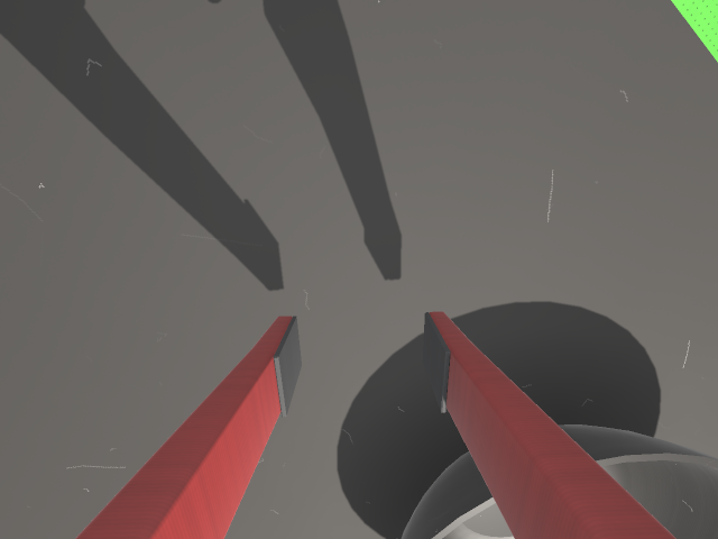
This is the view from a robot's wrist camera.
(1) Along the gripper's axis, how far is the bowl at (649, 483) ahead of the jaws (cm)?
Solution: 1.7 cm
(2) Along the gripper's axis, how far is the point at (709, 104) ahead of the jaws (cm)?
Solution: 3.3 cm
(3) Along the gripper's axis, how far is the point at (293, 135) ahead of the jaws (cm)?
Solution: 2.5 cm
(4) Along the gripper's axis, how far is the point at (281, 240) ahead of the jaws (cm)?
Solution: 2.4 cm
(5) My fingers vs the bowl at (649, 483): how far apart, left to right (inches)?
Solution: 5.5 in right
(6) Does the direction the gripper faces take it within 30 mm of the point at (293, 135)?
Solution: no
